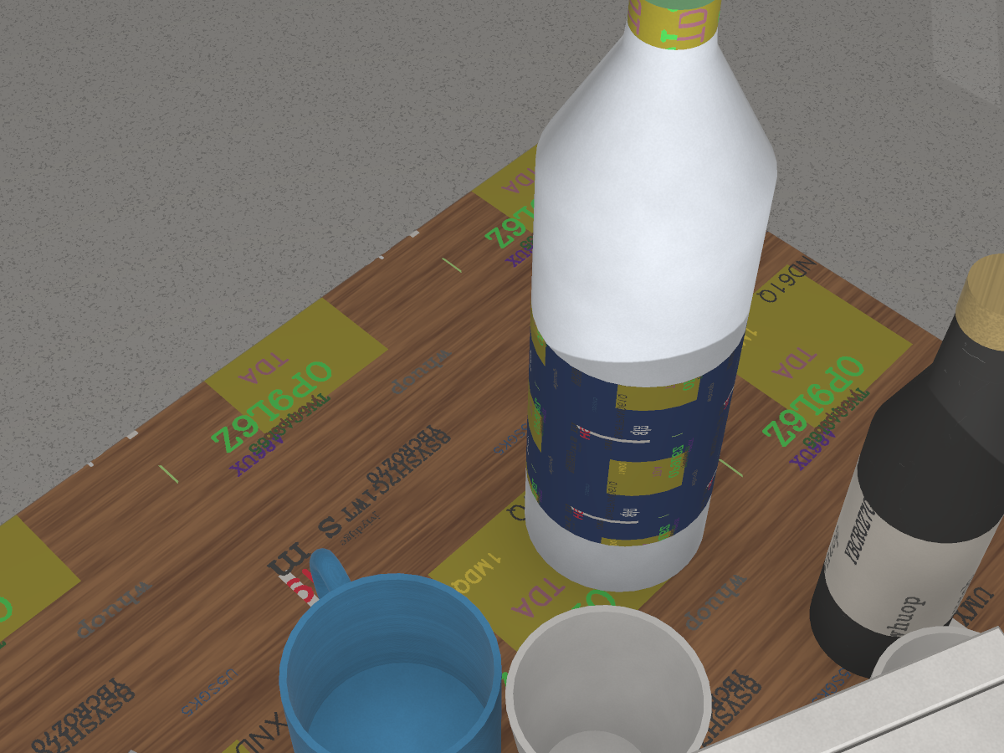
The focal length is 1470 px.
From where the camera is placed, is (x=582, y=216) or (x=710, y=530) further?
(x=710, y=530)

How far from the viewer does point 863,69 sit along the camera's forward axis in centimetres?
190.8

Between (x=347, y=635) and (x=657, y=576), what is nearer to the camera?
(x=347, y=635)

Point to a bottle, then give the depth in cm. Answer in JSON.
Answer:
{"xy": [640, 298], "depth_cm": 52.8}

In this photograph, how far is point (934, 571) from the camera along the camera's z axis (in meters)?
0.587

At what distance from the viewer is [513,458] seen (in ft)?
2.414

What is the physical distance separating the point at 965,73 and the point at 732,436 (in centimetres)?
132.7

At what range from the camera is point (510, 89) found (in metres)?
1.880

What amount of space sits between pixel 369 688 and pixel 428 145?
1238 millimetres

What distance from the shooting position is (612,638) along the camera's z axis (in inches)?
23.40

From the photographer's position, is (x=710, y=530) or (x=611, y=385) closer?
(x=611, y=385)

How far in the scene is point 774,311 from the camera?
798mm

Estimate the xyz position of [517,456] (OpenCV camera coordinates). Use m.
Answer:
(0.008, 0.040, 0.737)

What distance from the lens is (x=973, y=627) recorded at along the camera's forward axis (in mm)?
677

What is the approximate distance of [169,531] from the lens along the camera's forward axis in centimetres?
70.8

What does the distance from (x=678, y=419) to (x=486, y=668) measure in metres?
0.132

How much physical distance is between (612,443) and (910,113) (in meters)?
1.391

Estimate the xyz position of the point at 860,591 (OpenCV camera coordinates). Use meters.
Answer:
(0.151, 0.090, 0.617)
